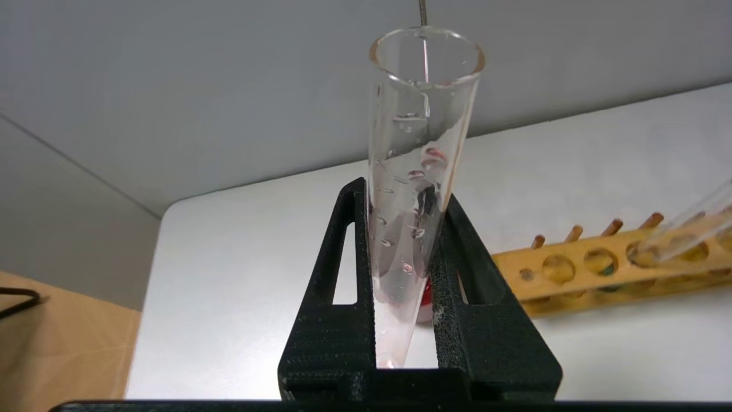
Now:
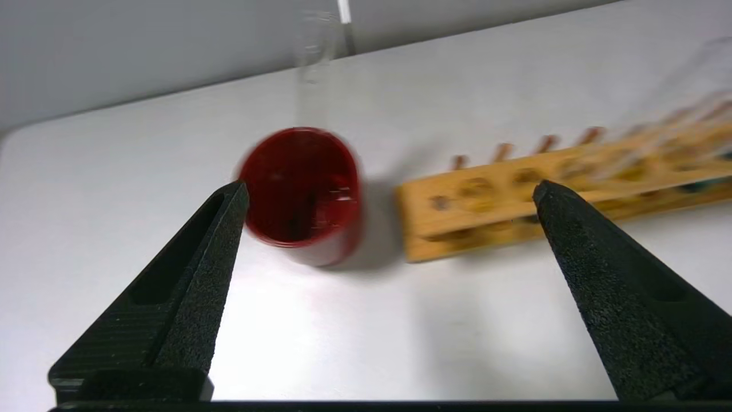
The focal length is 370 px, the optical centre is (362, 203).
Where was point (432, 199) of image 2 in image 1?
[521, 271]
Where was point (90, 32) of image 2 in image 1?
[246, 135]
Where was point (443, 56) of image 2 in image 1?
[516, 145]
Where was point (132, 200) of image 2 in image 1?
[262, 260]
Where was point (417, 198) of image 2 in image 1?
[508, 269]
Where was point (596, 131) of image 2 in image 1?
[661, 217]
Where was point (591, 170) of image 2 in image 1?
[656, 251]
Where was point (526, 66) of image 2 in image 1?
[591, 153]
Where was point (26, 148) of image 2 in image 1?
[182, 217]
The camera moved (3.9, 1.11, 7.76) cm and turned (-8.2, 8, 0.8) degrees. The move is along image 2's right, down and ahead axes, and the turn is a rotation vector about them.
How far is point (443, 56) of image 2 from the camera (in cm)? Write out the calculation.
Same point in image 1: (516, 145)
Lens distortion: small
Corrected for the turn = (516, 145) rotated by (8.2, -8, -0.8) degrees = (461, 91)
Disparity in y = 91 − 56 = 35 px
Pixels from centre = 91 − 203 = -112 px
Depth = (focal length × move down − pixels from centre × move ahead) ÷ disparity = (370 × 1.11 − (-112) × 7.76) ÷ 35 = (410.7 − (-869.12)) ÷ 35 = 1279.82 ÷ 35 = 36.6 cm
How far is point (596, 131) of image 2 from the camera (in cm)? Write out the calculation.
Same point in image 1: (661, 217)
Lens distortion: small
Corrected for the turn = (661, 217) rotated by (8.2, -8, -0.8) degrees = (585, 162)
Disparity in y = 162 − 131 = 31 px
Pixels from centre = 162 − 203 = -41 px
Depth = (focal length × move down − pixels from centre × move ahead) ÷ disparity = (370 × 1.11 − (-41) × 7.76) ÷ 31 = (410.7 − (-318.16)) ÷ 31 = 728.86 ÷ 31 = 23.5 cm
